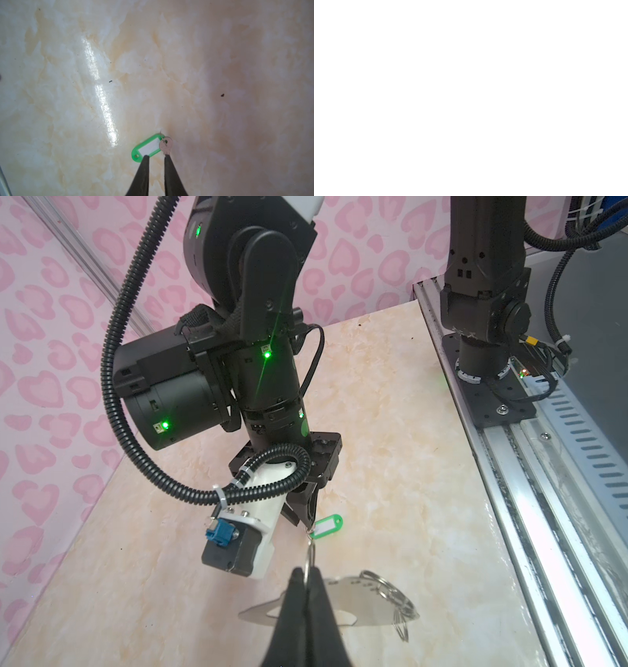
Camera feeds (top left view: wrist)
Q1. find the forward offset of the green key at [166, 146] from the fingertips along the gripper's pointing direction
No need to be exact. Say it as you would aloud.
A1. Four centimetres

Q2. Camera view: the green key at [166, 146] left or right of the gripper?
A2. Right

